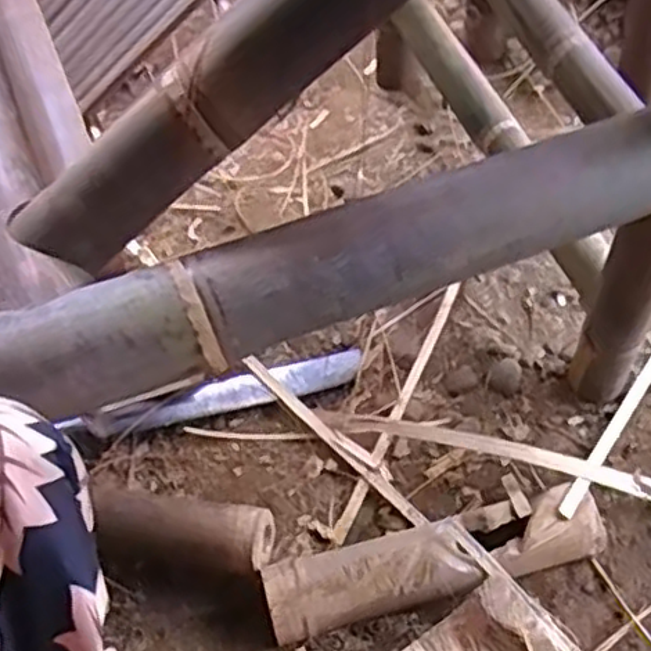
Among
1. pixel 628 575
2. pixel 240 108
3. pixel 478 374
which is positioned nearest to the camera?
pixel 240 108

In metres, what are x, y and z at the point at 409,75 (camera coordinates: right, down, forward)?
(0.116, -0.312, 1.120)

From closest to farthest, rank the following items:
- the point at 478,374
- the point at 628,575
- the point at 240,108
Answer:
the point at 240,108, the point at 628,575, the point at 478,374

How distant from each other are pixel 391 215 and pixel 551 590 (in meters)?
0.405

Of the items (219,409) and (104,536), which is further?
(219,409)

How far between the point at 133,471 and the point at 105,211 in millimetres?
376

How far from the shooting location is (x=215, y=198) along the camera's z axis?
3.396ft

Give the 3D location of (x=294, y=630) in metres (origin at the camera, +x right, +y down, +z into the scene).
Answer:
(-0.027, 0.270, 0.687)

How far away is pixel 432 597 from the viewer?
0.707 metres

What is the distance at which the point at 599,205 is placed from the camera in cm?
55.7

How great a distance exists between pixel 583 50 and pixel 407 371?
13.42 inches

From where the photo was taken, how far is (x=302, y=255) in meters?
0.519

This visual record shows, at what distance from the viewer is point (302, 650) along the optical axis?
0.701m

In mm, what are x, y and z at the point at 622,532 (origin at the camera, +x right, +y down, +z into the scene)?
(292, 203, 750)

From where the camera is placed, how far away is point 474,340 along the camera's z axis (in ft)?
2.886

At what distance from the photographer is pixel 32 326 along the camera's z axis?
0.492 metres

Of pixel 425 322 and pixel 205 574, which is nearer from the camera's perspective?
pixel 205 574

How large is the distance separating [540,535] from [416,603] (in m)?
0.130

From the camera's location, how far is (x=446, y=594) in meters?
0.707

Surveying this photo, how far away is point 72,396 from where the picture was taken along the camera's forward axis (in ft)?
1.599

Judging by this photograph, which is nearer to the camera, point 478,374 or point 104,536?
point 104,536

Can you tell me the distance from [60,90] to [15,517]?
293 mm

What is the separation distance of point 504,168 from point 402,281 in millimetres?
102
